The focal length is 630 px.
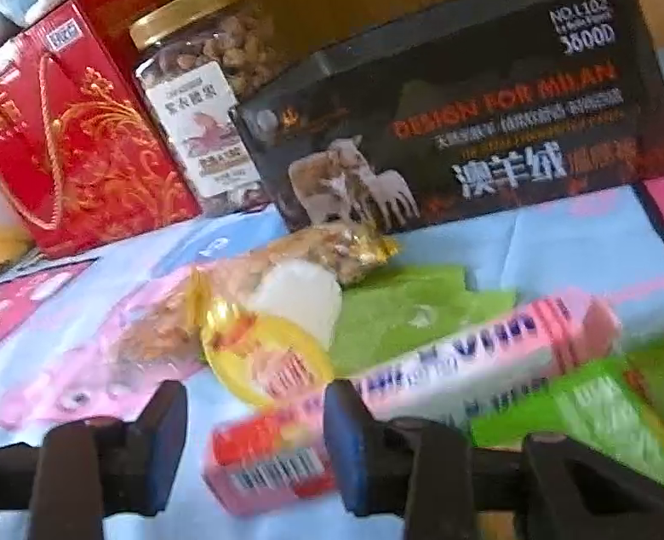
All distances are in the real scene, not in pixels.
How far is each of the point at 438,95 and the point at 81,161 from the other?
1.103 feet

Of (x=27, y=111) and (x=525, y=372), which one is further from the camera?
(x=27, y=111)

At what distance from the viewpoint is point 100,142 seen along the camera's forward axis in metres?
0.465

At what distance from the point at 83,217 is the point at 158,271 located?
0.554 ft

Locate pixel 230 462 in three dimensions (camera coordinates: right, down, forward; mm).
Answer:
(-28, 56, 176)

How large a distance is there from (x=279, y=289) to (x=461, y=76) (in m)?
0.116

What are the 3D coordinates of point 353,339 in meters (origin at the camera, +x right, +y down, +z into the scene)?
(0.008, 0.025, 0.232)

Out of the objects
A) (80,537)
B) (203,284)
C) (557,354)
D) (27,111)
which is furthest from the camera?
(27,111)

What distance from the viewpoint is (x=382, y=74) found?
0.856ft

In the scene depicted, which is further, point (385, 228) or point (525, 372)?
point (385, 228)

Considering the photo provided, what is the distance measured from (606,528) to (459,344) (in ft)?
0.373

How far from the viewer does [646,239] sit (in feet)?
0.686

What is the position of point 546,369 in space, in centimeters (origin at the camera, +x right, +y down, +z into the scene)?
(5.7, 2.6, 16.0)

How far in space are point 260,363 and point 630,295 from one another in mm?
125

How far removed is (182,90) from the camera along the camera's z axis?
0.403 metres

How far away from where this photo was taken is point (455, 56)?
0.245 meters

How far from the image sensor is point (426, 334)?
0.217 m

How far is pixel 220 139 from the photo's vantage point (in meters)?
0.415

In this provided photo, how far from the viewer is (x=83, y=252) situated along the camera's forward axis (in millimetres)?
530

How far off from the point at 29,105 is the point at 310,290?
0.366 meters

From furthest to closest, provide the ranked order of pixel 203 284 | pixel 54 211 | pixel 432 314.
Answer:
pixel 54 211, pixel 203 284, pixel 432 314

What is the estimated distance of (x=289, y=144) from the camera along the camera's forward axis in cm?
29.9

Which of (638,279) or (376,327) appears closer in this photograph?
(638,279)
